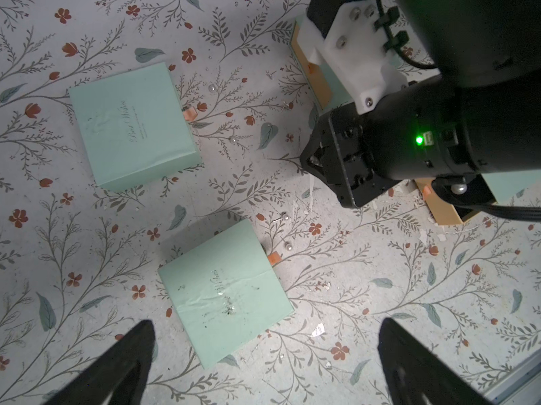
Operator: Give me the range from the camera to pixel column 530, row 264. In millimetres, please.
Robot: 285 mm
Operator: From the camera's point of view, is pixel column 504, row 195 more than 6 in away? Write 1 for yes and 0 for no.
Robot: 1
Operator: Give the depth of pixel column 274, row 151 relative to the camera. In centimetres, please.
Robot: 26.0 cm
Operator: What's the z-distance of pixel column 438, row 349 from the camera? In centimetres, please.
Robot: 25.7 cm
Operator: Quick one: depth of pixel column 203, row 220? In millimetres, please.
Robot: 240 mm
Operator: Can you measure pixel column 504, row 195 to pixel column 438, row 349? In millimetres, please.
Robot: 171 mm
